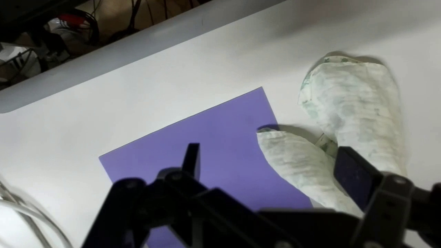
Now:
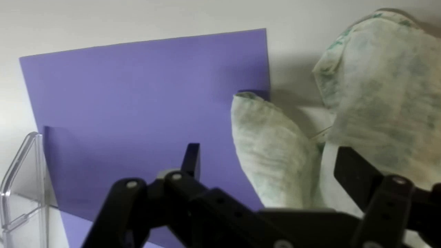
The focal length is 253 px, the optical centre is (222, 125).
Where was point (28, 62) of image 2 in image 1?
[105, 158]
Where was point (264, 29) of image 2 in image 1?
[261, 87]
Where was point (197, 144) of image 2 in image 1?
on the gripper
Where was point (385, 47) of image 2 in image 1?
[337, 82]
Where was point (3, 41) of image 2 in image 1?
[85, 150]
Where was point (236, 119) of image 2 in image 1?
[264, 147]
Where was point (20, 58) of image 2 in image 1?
[99, 157]
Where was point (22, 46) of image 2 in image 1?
[100, 148]
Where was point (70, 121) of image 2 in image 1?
hidden
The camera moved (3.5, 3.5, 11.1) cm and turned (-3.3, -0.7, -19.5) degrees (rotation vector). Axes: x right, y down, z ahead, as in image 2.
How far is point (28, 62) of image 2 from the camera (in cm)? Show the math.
Match in image 1: (105, 158)
Lens distortion: small
Corrected for the turn = (105, 158) rotated by (3.3, 0.7, 19.5) degrees = (107, 103)
Parallax in x = 107 - 28 = 79 px
Pixels from centre = 107 - 222 = -115 px
Depth = (focal length × move right - pixels from centre × move ahead) / parallax = (253 × 3.5 - (-115) × 11.1) / 79 = (885.5 - (-1276.5)) / 79 = 2162 / 79 = 27.4 cm
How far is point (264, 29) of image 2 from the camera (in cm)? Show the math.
Match in image 1: (261, 87)
Lens distortion: small
Corrected for the turn = (261, 87) rotated by (3.3, 0.7, 19.5) degrees = (278, 88)
Parallax in y = 88 - 29 = 59 px
Pixels from centre = 88 - 125 = -37 px
Depth = (focal length × move down - pixels from centre × move ahead) / parallax = (253 × 3.5 - (-37) × 11.1) / 59 = (885.5 - (-410.7)) / 59 = 1296.2 / 59 = 22.0 cm
